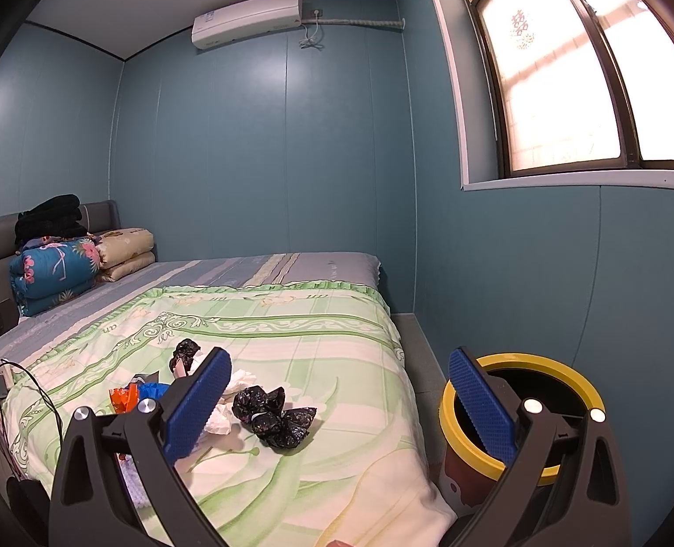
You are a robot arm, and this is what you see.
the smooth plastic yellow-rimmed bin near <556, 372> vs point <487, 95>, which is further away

Point <487, 95>

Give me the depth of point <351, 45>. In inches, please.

55.5 in

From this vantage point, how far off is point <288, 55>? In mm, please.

1457 mm

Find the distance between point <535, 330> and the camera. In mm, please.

481 mm

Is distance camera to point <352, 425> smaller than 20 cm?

No

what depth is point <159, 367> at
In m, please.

0.467 m

